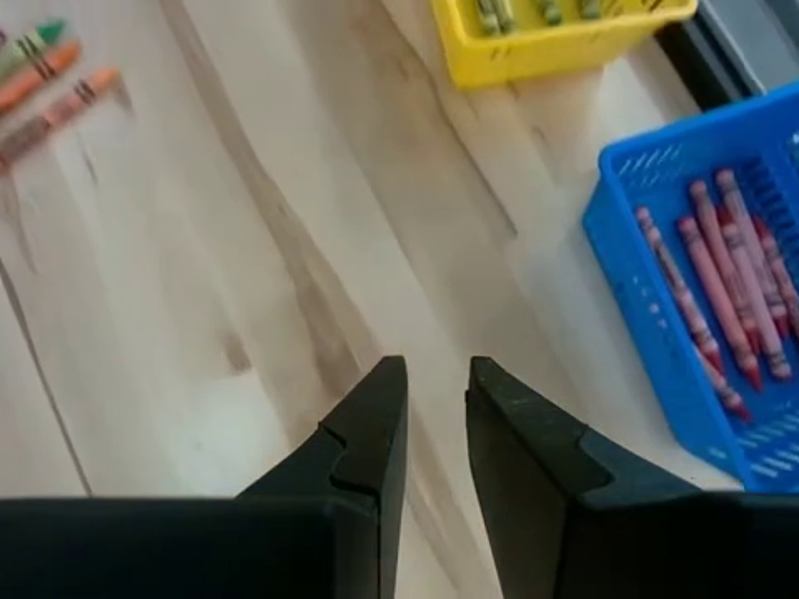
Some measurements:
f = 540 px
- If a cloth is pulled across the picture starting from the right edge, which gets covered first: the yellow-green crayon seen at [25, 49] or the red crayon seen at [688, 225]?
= the red crayon
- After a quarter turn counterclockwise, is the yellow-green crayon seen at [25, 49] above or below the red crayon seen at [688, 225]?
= below
